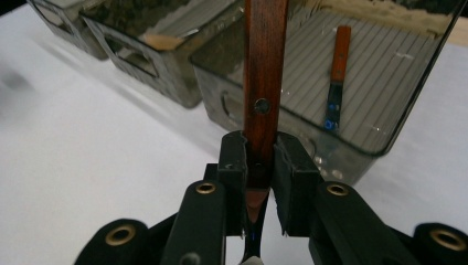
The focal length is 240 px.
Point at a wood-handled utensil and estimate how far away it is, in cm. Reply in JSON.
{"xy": [337, 71], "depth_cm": 25.9}
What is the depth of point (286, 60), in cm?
29.1
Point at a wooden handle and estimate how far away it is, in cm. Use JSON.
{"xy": [265, 66], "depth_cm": 7.7}
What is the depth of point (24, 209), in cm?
22.3
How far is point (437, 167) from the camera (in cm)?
19.7
